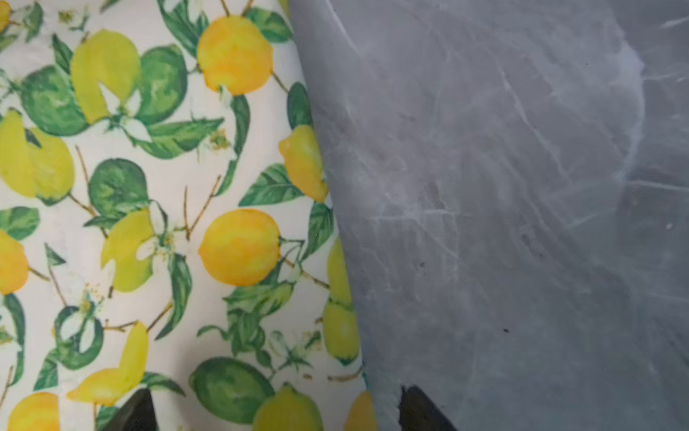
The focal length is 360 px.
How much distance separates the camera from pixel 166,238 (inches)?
Close to 4.2 in.

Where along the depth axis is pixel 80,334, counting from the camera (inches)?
Roughly 4.1 in from the viewpoint.

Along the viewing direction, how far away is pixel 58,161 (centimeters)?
The camera is 10.4 cm from pixel 58,161.

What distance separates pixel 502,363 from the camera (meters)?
0.146 m, roughly.

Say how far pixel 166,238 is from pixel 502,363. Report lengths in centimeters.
I get 12.7 cm.

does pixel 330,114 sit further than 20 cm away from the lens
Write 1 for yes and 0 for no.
0

